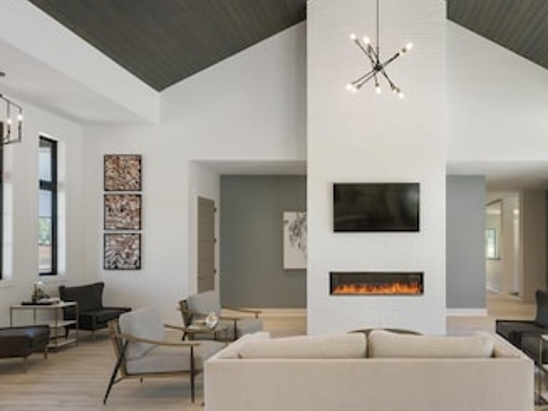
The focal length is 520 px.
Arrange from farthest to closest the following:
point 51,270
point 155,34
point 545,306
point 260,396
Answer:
point 51,270, point 155,34, point 545,306, point 260,396

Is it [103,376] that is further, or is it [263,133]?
[263,133]

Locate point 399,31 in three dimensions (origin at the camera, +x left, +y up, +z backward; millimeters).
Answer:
(-1851, 2520, -7481)

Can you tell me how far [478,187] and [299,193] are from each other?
344 cm

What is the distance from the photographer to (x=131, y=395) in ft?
16.0

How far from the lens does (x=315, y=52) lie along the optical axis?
7684 mm

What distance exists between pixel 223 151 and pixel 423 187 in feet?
10.8

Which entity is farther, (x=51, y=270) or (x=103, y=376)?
(x=51, y=270)

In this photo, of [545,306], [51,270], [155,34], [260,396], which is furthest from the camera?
[51,270]

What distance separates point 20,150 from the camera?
7864 mm

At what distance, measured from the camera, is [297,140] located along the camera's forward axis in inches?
330

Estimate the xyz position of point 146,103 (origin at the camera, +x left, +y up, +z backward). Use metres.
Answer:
(1.83, 1.51, -8.46)

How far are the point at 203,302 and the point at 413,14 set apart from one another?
16.3ft

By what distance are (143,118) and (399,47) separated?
398 cm

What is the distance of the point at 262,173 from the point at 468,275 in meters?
4.38

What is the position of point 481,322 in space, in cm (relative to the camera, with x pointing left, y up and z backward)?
(-366, -207, -848)

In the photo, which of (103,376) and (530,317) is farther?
(530,317)

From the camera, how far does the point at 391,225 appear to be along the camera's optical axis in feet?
23.9

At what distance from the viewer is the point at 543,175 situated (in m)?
8.95

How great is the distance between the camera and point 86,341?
7.79 meters

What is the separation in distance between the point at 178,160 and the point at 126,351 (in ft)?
14.8

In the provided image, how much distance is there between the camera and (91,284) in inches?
334

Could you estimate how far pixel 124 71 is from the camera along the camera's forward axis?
7864mm
